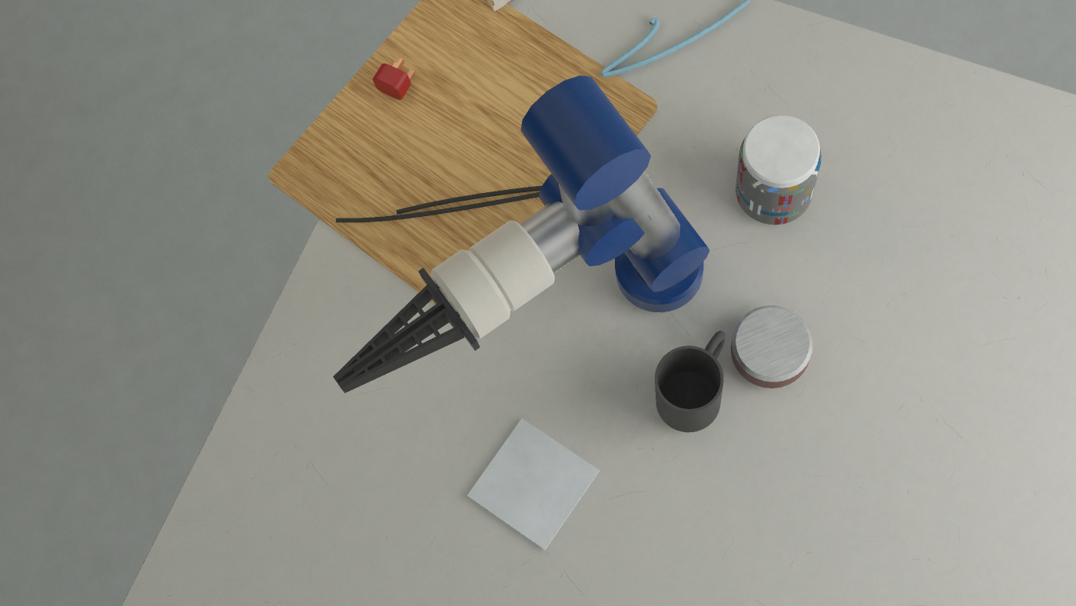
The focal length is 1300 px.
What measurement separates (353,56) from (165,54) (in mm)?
400

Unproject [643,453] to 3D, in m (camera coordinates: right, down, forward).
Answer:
(0.113, 0.161, 1.386)

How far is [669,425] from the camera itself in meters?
1.391

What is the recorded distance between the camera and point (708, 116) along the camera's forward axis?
1.505 metres

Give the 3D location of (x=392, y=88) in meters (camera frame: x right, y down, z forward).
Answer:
(-0.171, -0.252, 1.521)

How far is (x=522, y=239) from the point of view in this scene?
3.859ft

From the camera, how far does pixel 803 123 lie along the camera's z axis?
136.8 cm

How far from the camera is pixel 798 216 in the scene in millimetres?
1446

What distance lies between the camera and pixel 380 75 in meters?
1.524

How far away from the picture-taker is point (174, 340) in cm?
248.9

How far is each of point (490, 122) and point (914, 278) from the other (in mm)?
515

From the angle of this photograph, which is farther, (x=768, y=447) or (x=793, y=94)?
(x=793, y=94)

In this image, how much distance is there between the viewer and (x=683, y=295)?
1.404 m

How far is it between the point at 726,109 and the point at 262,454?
65.8 cm

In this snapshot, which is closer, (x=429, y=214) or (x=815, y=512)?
(x=815, y=512)

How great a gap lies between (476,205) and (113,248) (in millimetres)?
1322

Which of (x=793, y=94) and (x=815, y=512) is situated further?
(x=793, y=94)
